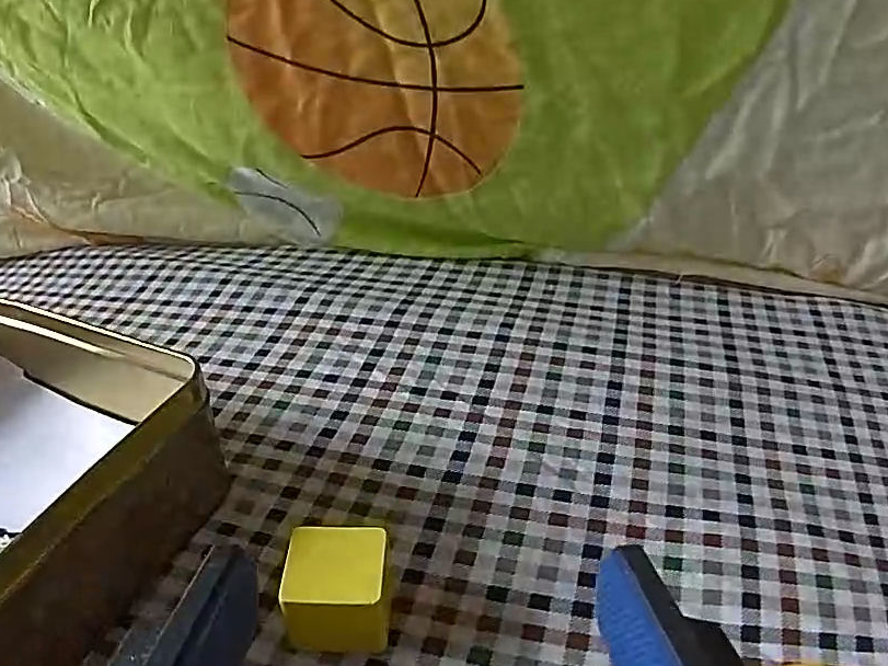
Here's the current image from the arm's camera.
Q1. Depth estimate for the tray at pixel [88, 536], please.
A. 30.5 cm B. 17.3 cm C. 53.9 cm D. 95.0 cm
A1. B

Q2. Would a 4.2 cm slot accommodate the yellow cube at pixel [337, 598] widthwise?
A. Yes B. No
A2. A

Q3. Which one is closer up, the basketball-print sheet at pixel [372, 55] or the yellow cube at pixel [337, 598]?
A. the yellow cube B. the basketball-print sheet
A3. A

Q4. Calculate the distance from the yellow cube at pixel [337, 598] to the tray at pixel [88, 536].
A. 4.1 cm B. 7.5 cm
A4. B

